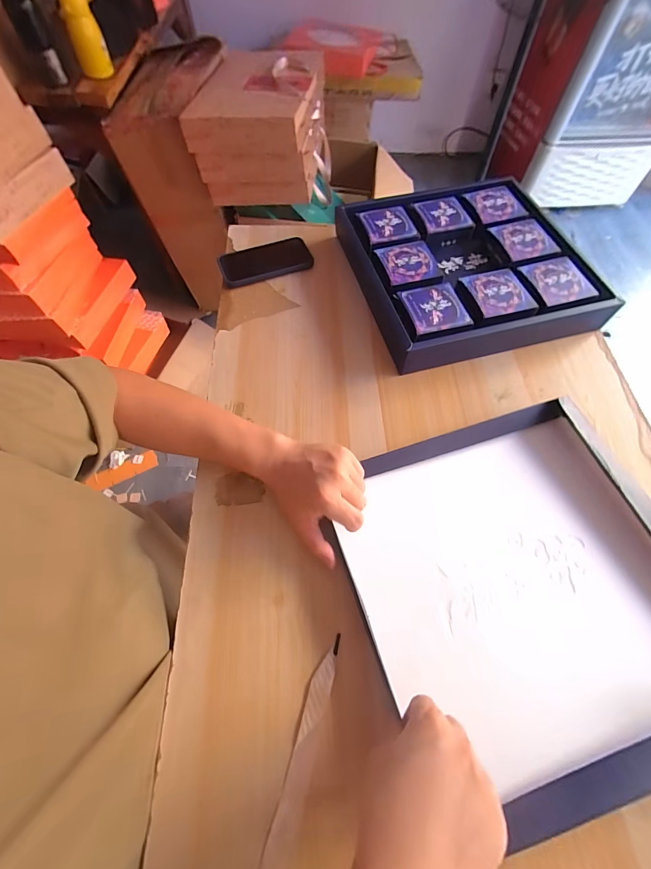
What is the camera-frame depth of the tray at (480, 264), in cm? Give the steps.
Edges: (336, 212), (623, 304)
Real size across the line of sight ≈ 50.7 cm
Apparent size = √((623 - 336)² + (304 - 212)²) = 301 px
Focal length ≈ 360 px
Distance = focal length · real size / apparent size = 360 · 50.7 / 301 = 60.6 cm
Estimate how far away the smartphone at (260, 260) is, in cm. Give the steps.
Edges: (221, 274), (310, 252)
Real size across the line of sight ≈ 16.5 cm
Apparent size = √((310 - 221)² + (274 - 252)²) = 92 px
Distance = focal length · real size / apparent size = 360 · 16.5 / 92 = 64.6 cm
